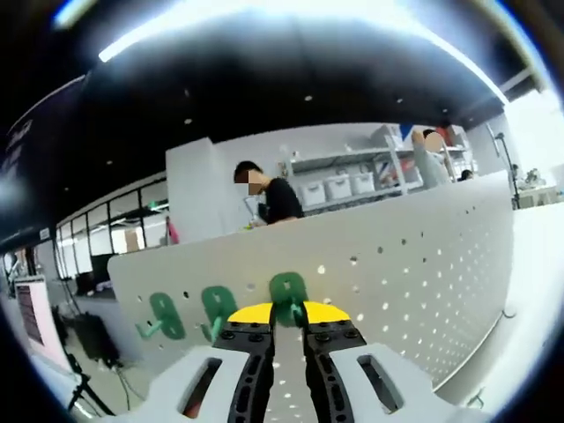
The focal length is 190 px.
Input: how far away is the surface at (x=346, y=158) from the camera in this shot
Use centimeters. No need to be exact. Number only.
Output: 235
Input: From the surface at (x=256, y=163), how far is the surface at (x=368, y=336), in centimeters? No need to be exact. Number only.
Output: 268
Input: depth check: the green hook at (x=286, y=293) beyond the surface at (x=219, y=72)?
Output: No.
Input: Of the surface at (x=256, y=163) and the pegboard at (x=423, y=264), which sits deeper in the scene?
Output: surface at (x=256, y=163)
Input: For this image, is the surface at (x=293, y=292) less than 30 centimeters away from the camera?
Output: Yes.
